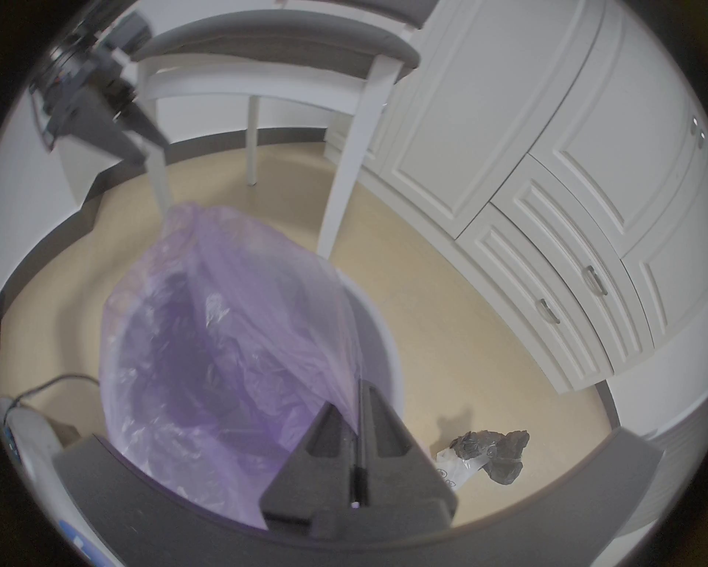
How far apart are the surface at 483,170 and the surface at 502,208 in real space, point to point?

The 3D distance between the surface at 483,170 and the surface at 502,208 comes to 4.9 in.

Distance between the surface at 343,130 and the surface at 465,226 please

The surface at 343,130 and the surface at 465,226 sit about 26.5 in from each other.

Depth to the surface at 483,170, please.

The surface at 483,170 is at a depth of 17.6 in.

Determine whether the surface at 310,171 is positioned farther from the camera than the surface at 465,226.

yes

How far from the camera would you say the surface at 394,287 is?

The scene depth at the surface at 394,287 is 20.5 in.

